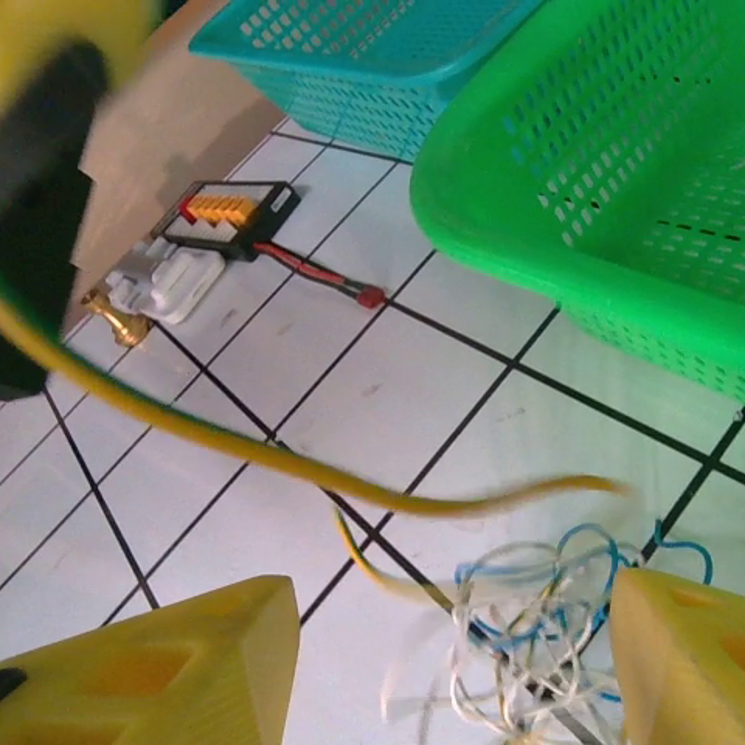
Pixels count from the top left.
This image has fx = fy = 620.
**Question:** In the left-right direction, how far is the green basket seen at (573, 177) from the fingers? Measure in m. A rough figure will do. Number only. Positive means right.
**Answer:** +0.06

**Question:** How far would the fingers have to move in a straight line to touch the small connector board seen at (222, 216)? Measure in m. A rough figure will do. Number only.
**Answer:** 0.45

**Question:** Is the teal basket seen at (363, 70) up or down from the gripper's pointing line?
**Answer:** up

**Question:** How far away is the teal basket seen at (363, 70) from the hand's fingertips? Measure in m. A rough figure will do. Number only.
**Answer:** 0.27

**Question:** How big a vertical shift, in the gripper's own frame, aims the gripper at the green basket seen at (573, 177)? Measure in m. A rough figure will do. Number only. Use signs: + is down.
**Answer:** -0.03

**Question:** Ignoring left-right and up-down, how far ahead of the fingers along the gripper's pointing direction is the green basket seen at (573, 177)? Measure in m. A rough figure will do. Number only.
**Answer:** 0.22

